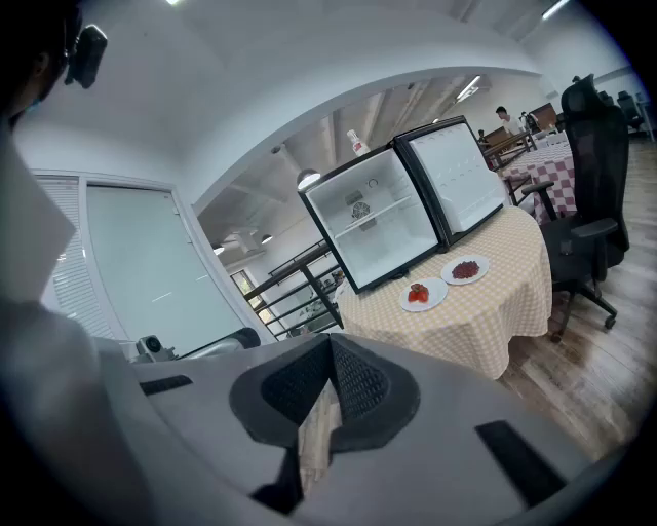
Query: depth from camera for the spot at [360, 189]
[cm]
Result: 72.8 centimetres
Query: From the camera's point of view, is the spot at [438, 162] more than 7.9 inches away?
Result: yes
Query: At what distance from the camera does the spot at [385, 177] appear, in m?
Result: 0.663 metres
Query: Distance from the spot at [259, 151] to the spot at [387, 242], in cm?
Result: 155.0 centimetres
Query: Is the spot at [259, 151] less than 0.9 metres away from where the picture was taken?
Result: no
